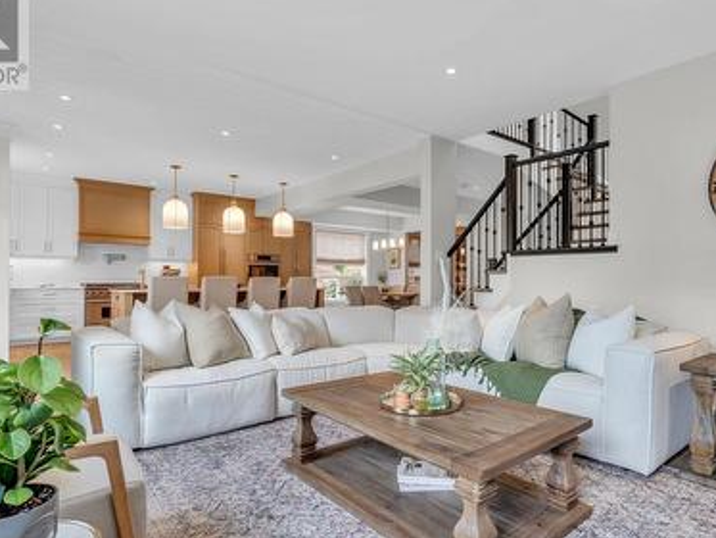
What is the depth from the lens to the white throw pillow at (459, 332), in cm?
222.1
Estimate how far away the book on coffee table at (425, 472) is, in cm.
212.1
